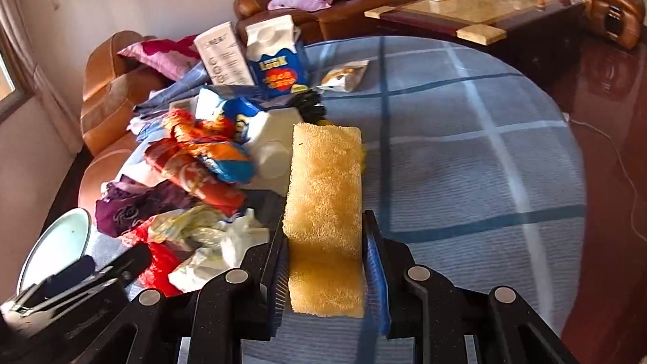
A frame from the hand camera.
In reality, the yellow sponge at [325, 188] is 3.0 cm wide.
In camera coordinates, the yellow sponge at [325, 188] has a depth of 11.1 cm.
